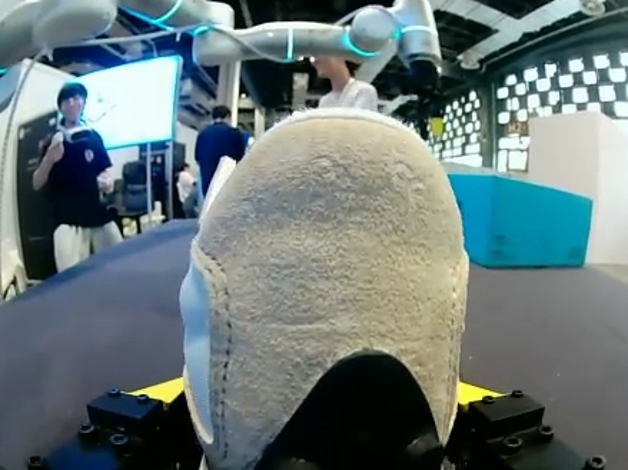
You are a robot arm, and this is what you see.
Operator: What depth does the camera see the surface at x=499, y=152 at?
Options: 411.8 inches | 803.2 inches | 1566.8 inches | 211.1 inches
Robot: 211.1 inches
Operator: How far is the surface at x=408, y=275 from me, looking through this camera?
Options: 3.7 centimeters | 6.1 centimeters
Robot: 6.1 centimeters
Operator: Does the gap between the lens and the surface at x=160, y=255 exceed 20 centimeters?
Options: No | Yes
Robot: Yes
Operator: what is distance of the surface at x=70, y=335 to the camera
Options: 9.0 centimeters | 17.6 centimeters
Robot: 17.6 centimeters
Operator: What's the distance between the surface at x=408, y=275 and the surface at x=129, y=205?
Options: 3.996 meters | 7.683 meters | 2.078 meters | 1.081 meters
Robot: 3.996 meters
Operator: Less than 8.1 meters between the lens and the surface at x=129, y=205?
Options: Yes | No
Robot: Yes
